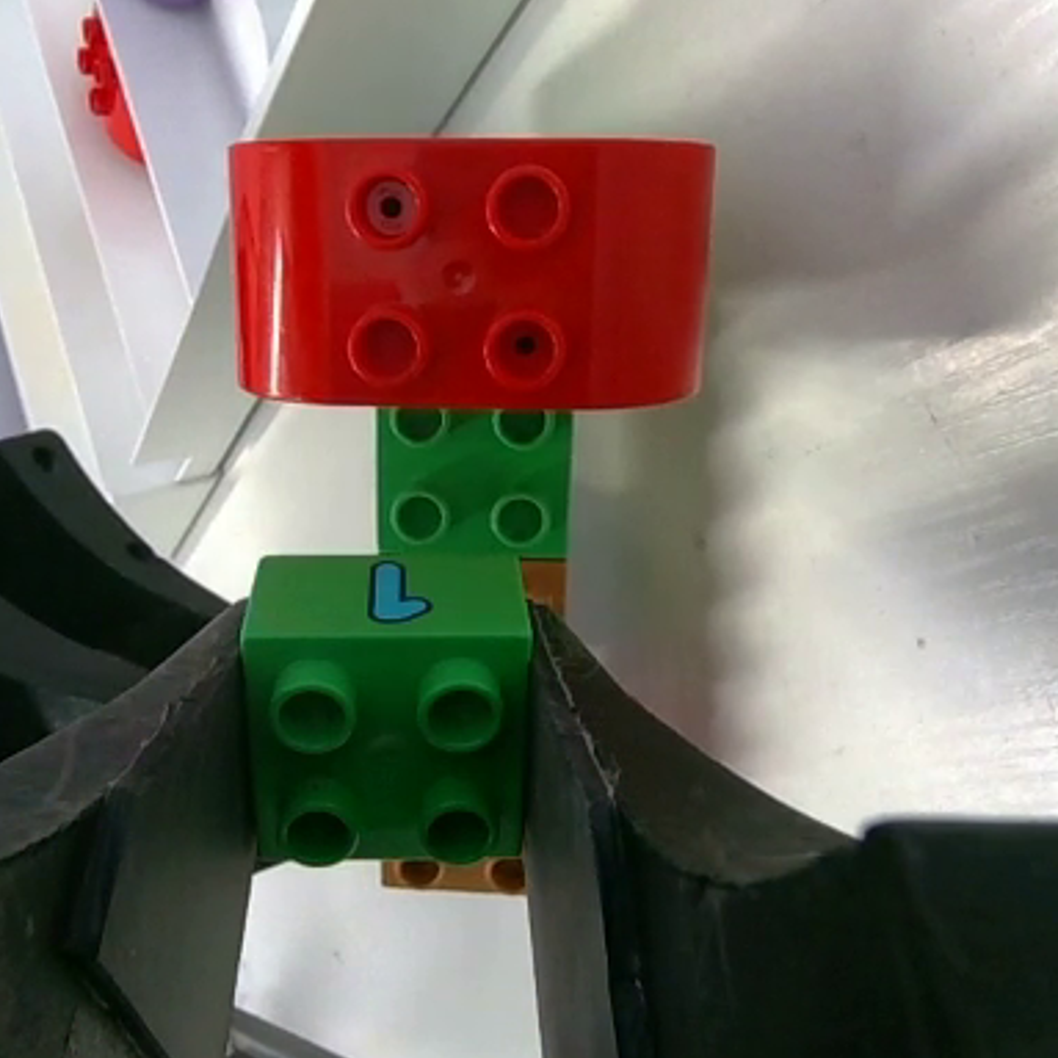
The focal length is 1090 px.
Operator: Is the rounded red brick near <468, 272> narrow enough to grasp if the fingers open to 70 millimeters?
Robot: yes
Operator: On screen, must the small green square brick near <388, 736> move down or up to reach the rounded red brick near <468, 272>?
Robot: up
